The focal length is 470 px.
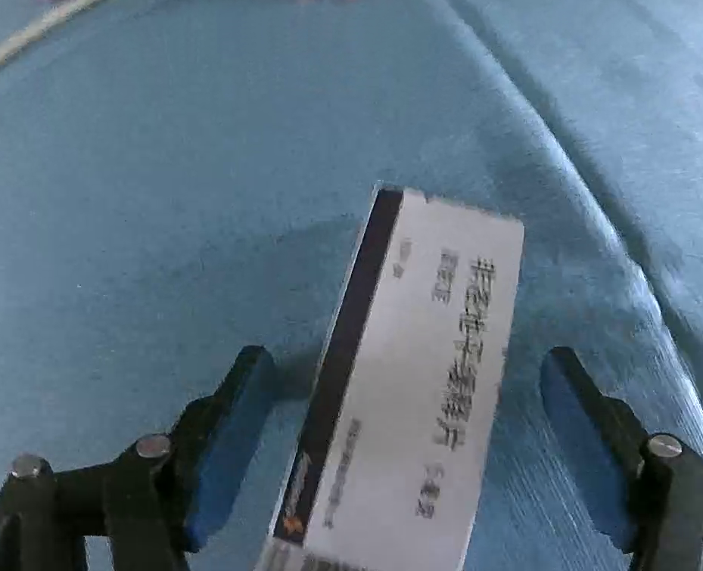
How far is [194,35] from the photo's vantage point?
7.21 inches

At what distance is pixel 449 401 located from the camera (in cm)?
9.7

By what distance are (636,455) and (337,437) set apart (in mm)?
59

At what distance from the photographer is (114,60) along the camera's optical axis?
17.8 cm

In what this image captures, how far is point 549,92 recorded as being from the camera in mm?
170

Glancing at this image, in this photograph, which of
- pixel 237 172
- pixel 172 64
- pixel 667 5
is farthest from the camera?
pixel 667 5

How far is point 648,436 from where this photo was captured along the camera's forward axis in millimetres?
73

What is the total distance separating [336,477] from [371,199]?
0.296 feet

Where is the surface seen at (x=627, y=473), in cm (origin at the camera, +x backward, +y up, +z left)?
(-6.6, -3.5, -4.6)

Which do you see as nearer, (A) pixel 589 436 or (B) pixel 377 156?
(A) pixel 589 436

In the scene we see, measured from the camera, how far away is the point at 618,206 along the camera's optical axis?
14.9 cm

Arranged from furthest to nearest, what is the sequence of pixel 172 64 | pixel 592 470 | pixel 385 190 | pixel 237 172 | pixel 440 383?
pixel 172 64 → pixel 237 172 → pixel 385 190 → pixel 440 383 → pixel 592 470

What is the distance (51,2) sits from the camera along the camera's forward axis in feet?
0.679

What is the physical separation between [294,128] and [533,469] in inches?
5.40

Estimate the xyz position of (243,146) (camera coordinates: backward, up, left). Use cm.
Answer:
(-15.7, 4.8, 3.9)

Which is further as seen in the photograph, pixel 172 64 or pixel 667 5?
pixel 667 5

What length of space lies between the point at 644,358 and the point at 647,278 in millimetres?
30

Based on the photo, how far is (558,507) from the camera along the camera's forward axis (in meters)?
0.112

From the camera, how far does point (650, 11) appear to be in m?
0.202

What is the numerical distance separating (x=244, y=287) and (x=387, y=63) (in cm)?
10.9

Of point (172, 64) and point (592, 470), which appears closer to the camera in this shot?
point (592, 470)

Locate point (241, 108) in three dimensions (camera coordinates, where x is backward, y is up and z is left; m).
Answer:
(-0.165, 0.066, 0.043)

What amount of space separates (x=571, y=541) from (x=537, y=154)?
0.438 feet
